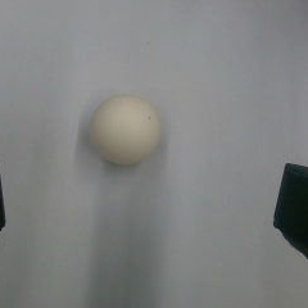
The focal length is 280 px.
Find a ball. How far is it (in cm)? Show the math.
Position in the image: (125, 128)
Edge pixels: (89, 130), (161, 130)
Apparent span = 161 - 89 = 72 px
Physical span ~ 3.9 cm
Depth = focal length * physical span / apparent span = 280 * 3.9 / 72 = 15.2 cm
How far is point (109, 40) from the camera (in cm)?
20.6
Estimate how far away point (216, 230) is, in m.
0.166
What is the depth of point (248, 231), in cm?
16.5
